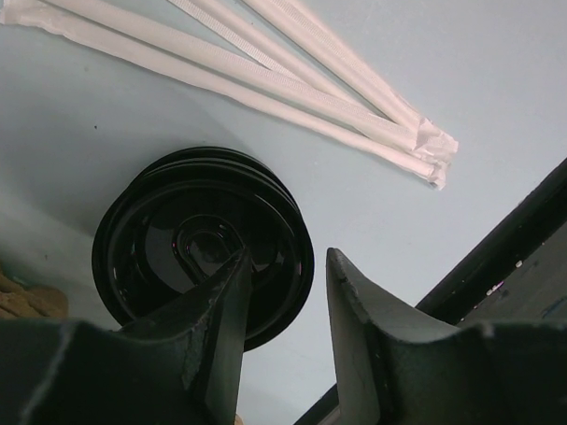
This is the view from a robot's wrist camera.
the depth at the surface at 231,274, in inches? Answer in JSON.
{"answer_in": 4.5}
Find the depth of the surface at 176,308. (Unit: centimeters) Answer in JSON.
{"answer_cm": 8.8}
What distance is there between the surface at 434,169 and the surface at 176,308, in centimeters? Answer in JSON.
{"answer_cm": 17.5}
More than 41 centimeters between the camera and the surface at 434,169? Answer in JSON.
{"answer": false}
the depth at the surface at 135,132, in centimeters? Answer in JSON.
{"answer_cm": 17.9}
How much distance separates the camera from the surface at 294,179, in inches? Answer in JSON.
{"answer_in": 8.0}
